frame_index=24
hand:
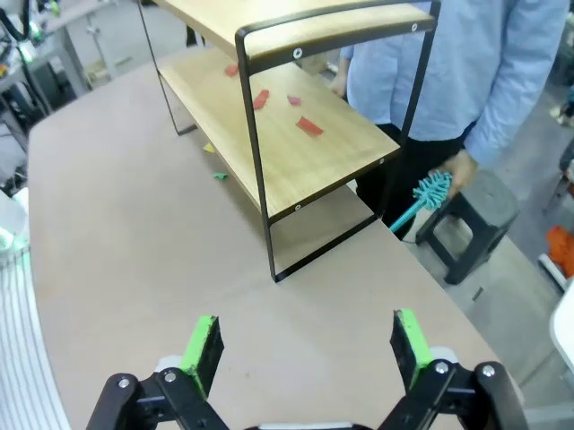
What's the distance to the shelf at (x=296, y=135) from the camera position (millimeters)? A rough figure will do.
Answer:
406 mm.
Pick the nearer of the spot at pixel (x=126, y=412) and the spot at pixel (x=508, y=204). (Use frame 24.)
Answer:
The spot at pixel (x=126, y=412).
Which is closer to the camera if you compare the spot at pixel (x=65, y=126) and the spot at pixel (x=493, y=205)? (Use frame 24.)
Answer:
The spot at pixel (x=65, y=126).
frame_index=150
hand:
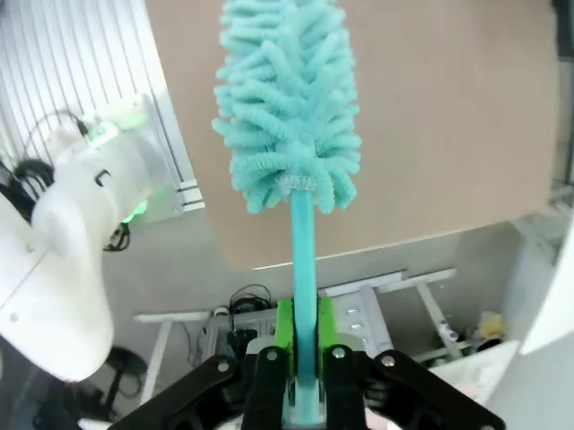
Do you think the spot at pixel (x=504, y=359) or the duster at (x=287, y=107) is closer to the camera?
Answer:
The duster at (x=287, y=107).
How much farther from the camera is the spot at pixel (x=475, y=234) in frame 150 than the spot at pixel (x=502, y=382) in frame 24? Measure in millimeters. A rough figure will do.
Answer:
1447 mm.
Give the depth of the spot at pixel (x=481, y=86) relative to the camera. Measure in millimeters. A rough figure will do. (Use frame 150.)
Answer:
371 mm.
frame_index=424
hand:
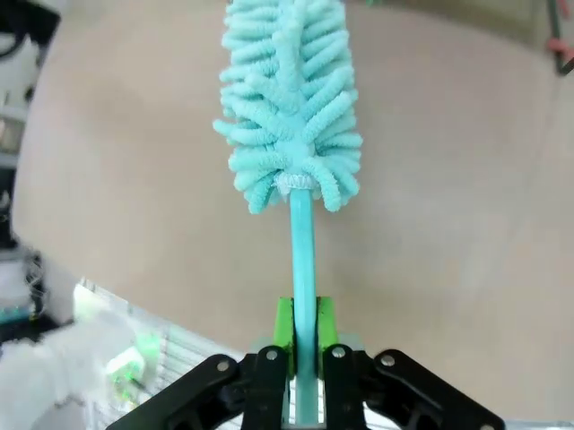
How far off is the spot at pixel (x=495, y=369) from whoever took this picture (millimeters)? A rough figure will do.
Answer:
269 mm.
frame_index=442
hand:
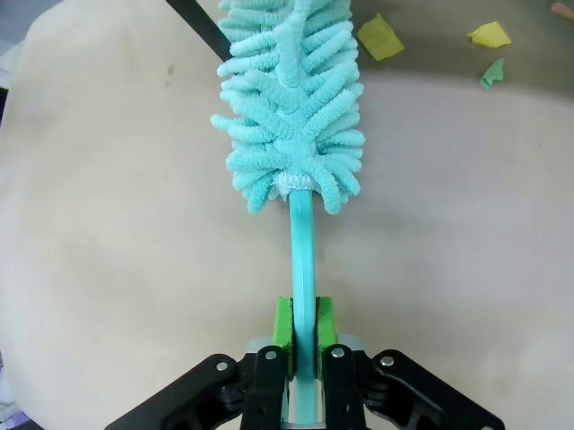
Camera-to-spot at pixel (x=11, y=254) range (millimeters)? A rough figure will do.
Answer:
298 mm.
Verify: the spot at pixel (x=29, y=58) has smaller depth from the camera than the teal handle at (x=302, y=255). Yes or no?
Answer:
No.
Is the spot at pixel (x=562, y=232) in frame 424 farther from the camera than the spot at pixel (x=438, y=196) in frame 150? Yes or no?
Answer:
No.
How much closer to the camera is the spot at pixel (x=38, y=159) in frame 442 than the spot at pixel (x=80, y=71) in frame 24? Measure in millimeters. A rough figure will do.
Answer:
1815 mm.
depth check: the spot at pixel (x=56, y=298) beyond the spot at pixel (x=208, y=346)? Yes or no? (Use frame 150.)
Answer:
No.
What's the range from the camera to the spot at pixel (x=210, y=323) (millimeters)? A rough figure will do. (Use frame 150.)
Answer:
1688 mm.
